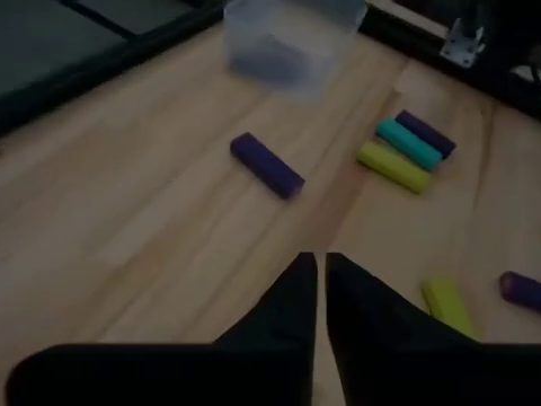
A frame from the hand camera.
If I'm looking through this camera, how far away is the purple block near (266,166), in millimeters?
330 millimeters
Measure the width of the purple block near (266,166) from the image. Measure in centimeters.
2.6 centimeters
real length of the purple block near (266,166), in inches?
3.1 inches
